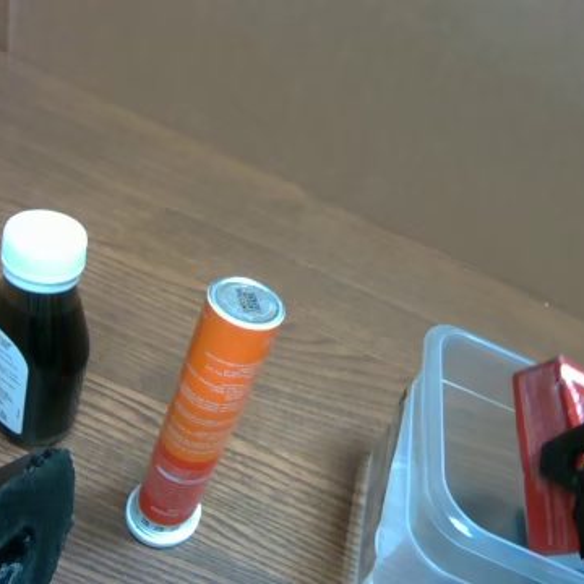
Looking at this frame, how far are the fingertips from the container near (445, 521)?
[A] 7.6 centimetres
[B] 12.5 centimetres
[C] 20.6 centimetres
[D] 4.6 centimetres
[B] 12.5 centimetres
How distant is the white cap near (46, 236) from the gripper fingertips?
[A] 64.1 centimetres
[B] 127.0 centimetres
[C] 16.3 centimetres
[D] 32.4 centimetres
[C] 16.3 centimetres
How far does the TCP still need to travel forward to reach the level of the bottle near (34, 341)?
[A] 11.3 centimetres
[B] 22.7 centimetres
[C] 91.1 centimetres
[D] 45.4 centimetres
[A] 11.3 centimetres
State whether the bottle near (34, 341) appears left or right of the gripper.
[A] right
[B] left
[B] left
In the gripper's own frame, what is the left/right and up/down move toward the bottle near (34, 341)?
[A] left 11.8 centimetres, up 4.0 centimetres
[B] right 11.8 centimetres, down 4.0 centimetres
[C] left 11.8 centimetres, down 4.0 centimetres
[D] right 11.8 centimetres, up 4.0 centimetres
[C] left 11.8 centimetres, down 4.0 centimetres
